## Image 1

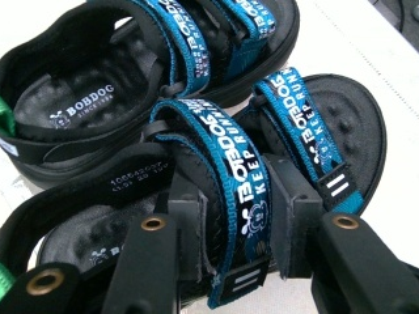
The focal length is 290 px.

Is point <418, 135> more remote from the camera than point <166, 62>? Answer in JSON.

{"estimate": true}

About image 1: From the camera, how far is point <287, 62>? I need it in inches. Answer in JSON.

{"estimate_in": 7.7}

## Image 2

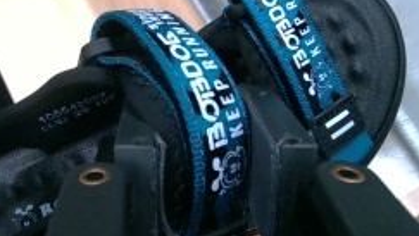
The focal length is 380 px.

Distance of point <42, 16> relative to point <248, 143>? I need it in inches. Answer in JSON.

{"estimate_in": 14.2}

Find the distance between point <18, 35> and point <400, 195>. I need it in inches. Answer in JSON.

{"estimate_in": 15.9}

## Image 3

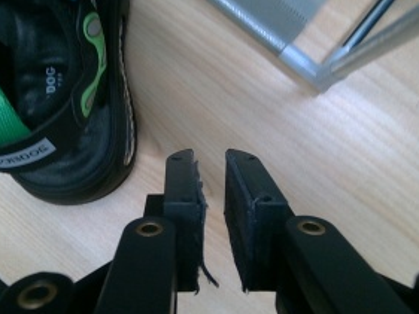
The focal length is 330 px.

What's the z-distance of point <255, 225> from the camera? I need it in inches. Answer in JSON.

{"estimate_in": 3.1}

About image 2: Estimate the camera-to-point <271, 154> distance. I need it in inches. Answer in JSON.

{"estimate_in": 2.9}

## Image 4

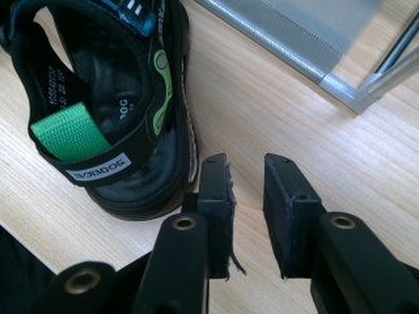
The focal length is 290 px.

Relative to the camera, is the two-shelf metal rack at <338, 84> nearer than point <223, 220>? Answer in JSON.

{"estimate": false}

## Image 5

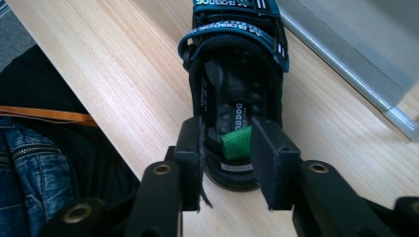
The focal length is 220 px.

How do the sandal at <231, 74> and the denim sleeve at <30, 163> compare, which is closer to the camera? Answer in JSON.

{"estimate": "sandal"}

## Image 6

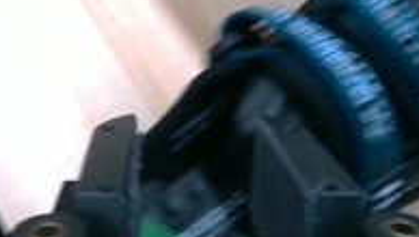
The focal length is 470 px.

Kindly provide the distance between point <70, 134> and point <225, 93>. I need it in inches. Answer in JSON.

{"estimate_in": 3.5}

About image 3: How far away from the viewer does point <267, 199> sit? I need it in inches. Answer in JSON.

{"estimate_in": 3.2}

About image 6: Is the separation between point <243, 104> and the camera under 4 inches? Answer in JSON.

{"estimate": false}

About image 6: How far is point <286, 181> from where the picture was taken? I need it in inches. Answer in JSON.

{"estimate_in": 3.3}

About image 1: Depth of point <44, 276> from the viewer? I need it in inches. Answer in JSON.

{"estimate_in": 2.2}

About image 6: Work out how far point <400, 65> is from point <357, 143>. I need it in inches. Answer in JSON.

{"estimate_in": 1.5}

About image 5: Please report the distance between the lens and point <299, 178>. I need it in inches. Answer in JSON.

{"estimate_in": 2.7}

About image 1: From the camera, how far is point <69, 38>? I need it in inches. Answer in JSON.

{"estimate_in": 5.6}

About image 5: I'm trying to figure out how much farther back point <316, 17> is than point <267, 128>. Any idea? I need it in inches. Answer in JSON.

{"estimate_in": 4.9}

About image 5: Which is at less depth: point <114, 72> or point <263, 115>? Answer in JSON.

{"estimate": "point <263, 115>"}

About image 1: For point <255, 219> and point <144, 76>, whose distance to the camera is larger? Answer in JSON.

{"estimate": "point <144, 76>"}

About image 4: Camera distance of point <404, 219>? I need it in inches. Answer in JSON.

{"estimate_in": 7.1}

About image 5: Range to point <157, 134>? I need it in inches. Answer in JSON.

{"estimate_in": 8.4}

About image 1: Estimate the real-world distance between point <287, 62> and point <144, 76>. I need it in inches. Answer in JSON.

{"estimate_in": 3.8}

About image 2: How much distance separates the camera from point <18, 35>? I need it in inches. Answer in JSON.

{"estimate_in": 14.4}

